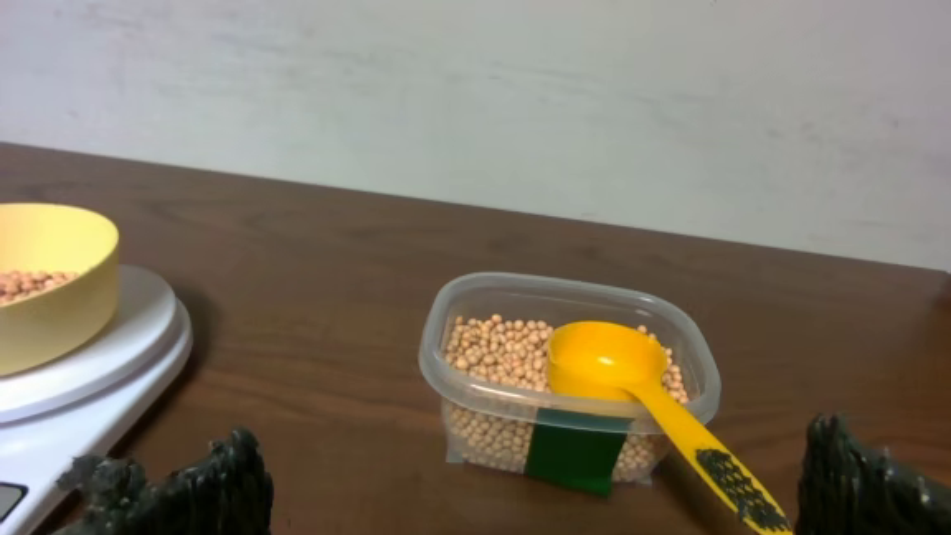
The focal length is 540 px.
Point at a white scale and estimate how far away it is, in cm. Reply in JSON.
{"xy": [75, 402], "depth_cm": 26.6}
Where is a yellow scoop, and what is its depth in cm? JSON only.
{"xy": [606, 365], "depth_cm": 28.4}
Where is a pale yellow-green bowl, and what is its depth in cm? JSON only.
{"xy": [56, 238], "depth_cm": 31.4}
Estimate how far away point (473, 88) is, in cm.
54.9
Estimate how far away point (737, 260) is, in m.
0.599
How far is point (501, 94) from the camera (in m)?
0.553
